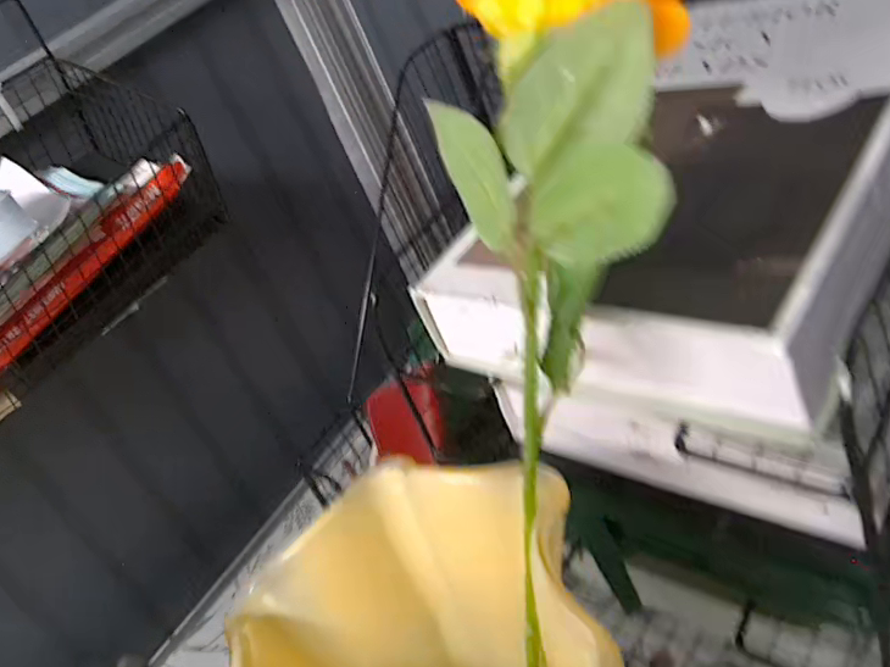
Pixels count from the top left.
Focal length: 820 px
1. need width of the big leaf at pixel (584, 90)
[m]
0.05 meters.
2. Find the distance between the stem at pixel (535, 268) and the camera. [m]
0.24 meters.
